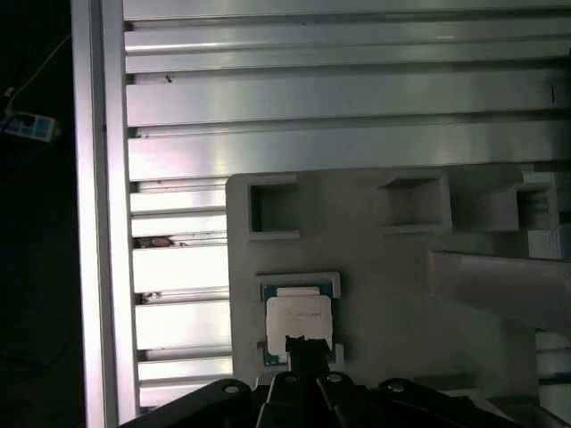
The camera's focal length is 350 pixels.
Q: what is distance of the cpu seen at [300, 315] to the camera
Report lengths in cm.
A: Approximately 23.2 centimeters.
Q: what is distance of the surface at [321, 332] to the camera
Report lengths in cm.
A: Approximately 23.0 centimeters.
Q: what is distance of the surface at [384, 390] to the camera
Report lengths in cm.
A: Approximately 11.3 centimeters.
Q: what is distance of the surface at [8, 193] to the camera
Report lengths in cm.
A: Approximately 103.2 centimeters.
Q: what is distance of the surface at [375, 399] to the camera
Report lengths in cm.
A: Approximately 11.2 centimeters.
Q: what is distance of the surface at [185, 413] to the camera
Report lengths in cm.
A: Approximately 9.2 centimeters.
